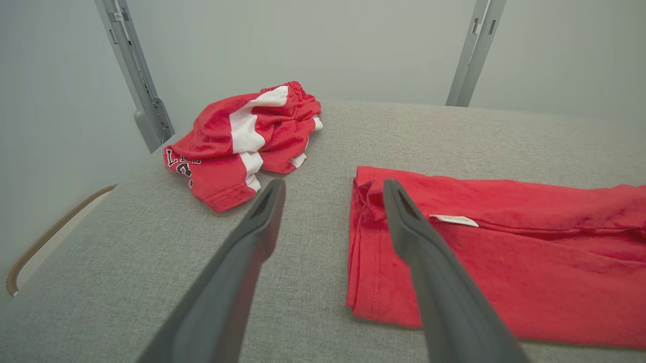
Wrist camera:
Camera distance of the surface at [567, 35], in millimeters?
630 mm.
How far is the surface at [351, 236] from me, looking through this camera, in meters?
0.219 m.
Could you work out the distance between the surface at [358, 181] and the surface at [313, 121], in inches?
5.2 in.
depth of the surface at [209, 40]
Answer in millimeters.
720 mm.
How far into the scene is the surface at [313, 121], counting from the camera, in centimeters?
34.5 cm.
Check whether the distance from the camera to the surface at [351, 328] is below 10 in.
Yes.
